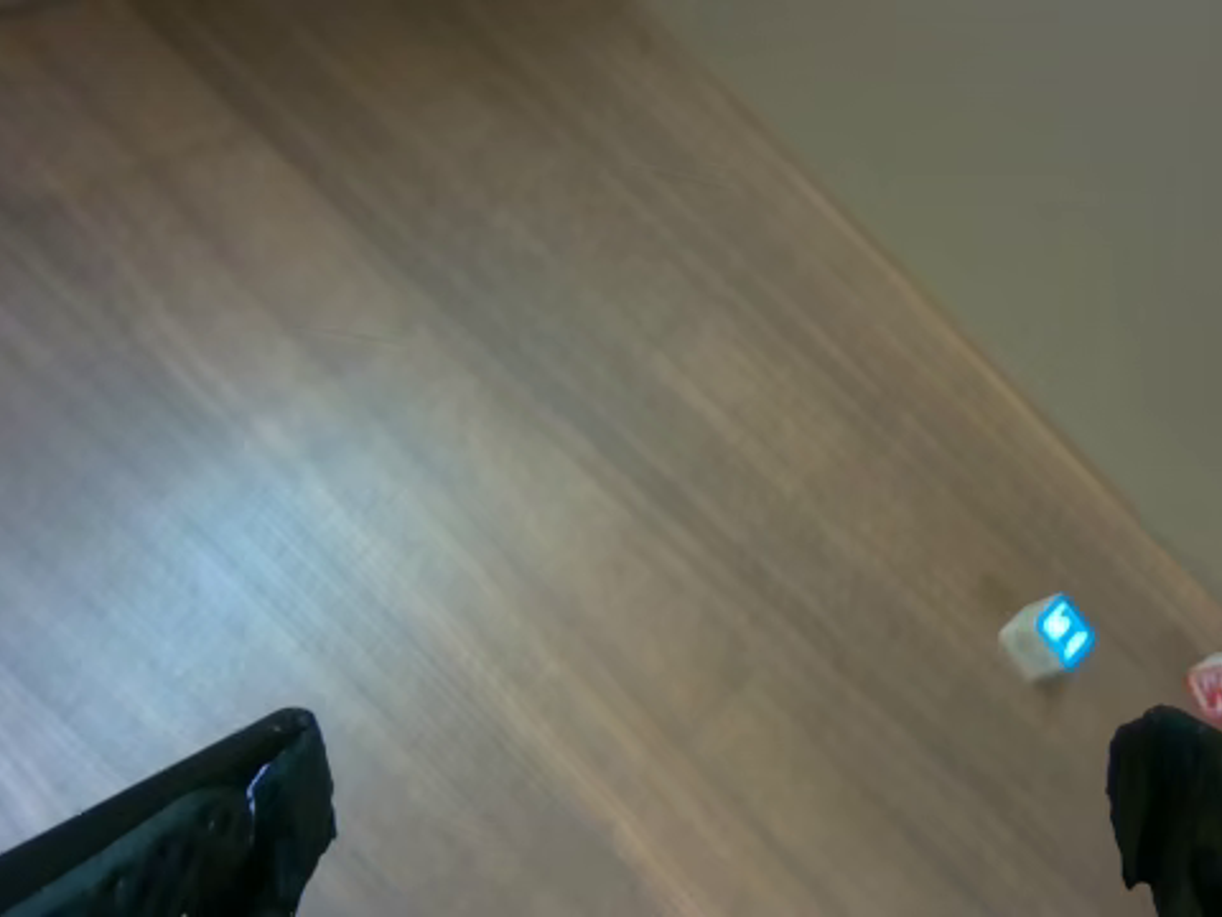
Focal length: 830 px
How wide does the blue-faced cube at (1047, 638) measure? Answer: About 43mm.
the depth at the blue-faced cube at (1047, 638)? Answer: About 437mm.
